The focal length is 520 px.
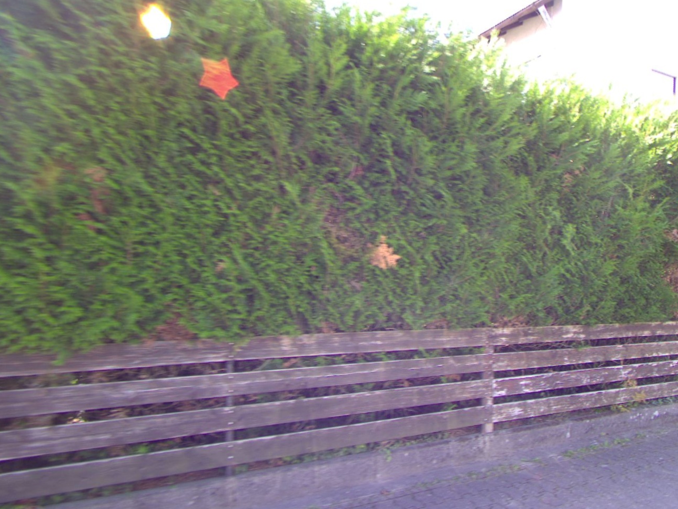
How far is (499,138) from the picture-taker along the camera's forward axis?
3.76 meters

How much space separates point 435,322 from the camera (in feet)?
12.8

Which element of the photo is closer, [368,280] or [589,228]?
[368,280]

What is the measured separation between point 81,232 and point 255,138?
1.04 m

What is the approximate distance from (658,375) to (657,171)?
2159mm

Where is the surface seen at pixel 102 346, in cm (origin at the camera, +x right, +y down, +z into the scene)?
(-136, 51, 310)

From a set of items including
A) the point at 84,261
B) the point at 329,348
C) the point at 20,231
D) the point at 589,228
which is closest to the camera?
the point at 20,231

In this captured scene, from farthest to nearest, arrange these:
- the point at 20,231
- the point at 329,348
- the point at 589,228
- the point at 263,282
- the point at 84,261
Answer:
the point at 589,228 > the point at 329,348 > the point at 263,282 > the point at 84,261 > the point at 20,231

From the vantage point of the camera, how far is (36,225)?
2.65 m

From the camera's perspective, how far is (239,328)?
10.6 feet

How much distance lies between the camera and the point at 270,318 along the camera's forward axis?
3279mm

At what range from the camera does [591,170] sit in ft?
14.6

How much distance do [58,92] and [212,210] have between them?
0.93 meters

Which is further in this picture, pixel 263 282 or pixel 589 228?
pixel 589 228

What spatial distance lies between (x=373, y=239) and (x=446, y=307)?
32.4 inches

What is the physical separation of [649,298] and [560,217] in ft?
4.74

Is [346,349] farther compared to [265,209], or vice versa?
[346,349]

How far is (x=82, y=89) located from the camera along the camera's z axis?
2.67 metres

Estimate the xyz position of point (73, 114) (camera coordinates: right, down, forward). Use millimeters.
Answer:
(-1284, -651, 2669)

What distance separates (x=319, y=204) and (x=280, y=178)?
11.4 inches

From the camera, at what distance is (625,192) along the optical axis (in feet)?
14.7

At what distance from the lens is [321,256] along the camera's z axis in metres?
3.41

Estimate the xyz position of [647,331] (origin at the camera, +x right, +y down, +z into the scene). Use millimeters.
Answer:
(3140, 745, 5006)
